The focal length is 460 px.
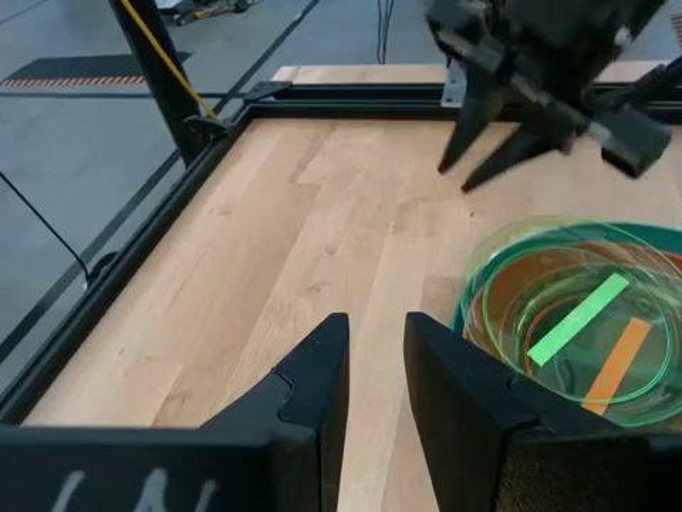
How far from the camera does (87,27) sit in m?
4.742

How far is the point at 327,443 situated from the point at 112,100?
389.8cm

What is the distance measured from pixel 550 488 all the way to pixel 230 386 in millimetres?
363

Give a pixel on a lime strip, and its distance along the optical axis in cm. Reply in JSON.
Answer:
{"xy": [580, 316], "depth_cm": 33.4}

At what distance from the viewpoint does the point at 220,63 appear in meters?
3.624

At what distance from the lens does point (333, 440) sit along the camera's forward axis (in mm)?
71

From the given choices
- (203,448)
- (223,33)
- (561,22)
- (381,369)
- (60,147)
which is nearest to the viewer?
(203,448)

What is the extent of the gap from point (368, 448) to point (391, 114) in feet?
1.560

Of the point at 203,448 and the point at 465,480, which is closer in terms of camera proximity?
the point at 203,448

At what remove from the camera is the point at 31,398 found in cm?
38.9

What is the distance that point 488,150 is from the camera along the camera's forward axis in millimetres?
581

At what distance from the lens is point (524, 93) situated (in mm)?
320

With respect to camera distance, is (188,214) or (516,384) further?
(188,214)

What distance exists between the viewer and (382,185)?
55.3cm

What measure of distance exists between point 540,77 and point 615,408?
0.219m

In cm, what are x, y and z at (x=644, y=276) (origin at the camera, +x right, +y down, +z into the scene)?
(22.2, 1.5, 33.8)

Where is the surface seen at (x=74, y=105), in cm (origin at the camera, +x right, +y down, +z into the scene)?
(-198.8, -111.8, 338.1)

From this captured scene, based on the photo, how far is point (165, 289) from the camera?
0.473 m
